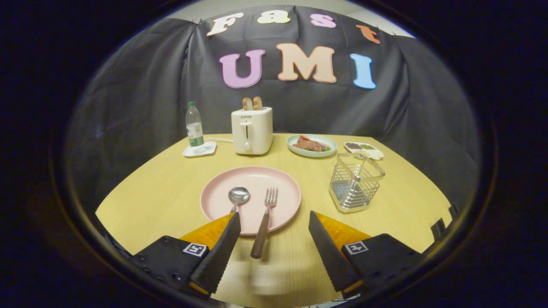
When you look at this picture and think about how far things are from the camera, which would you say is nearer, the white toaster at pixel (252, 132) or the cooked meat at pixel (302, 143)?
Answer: the white toaster
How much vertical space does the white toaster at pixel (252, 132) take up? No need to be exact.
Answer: ~7 inches
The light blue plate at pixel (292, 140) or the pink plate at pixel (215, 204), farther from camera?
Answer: the light blue plate
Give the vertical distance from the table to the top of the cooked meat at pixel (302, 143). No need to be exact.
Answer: ~2 inches
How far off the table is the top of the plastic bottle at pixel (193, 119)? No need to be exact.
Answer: ~9 inches
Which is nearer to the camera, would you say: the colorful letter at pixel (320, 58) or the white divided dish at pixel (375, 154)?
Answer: the white divided dish
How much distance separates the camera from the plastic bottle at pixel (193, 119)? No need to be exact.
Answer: ~18 inches
